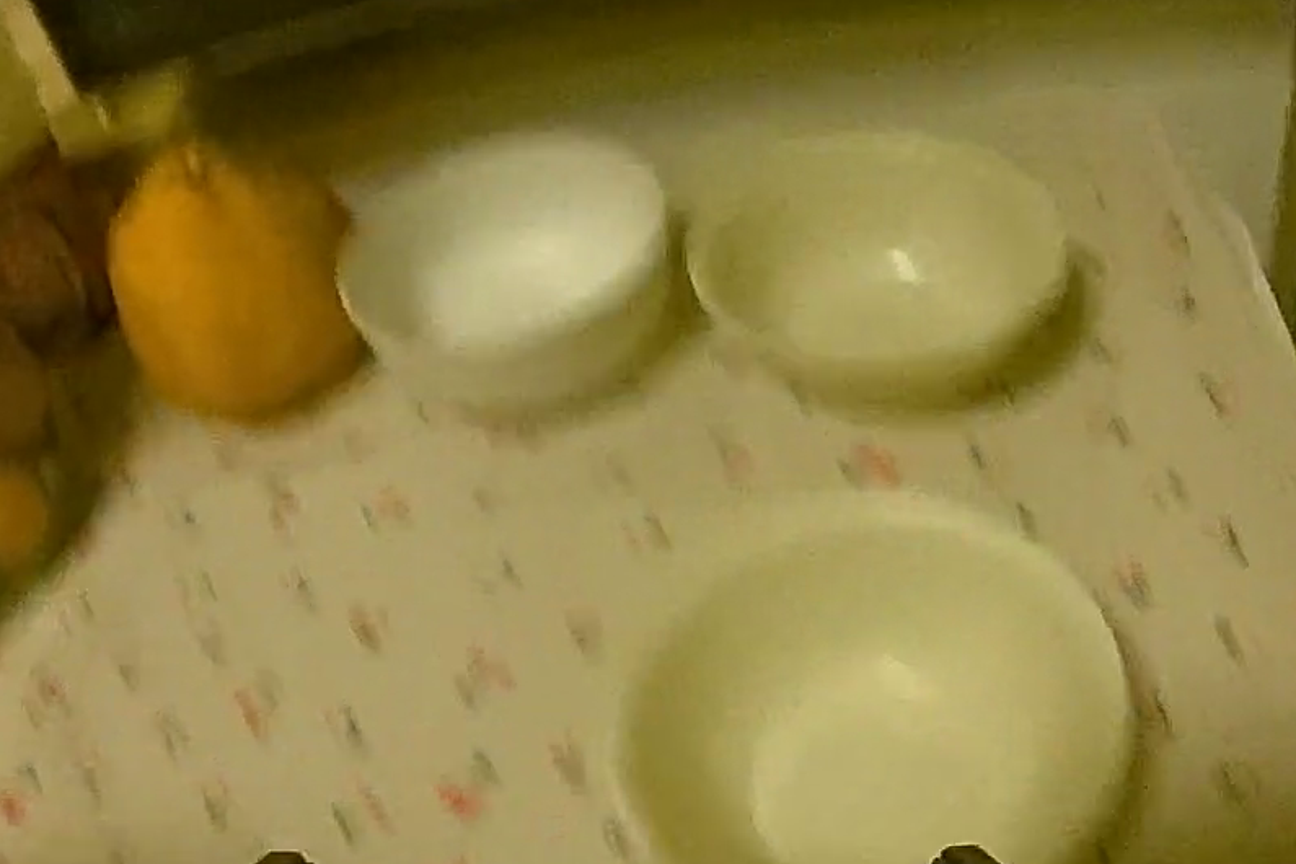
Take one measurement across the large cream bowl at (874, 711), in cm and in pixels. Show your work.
Physical size ≈ 11.0 cm
Edges: (650, 842), (1108, 620)
Size in the image = √((1108 − 650)² + (842 − 620)²) = 509 px
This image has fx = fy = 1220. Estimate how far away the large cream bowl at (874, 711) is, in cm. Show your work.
Depth = focal length × physical size ÷ size in the image = 1220 × 11.0 ÷ 509 = 26.4 cm
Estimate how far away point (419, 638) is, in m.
0.34
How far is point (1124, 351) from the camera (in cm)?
34.8
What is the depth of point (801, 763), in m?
0.29
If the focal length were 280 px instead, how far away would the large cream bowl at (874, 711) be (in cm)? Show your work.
Depth = focal length × physical size ÷ size in the image = 280 × 11.0 ÷ 509 = 6.1 cm
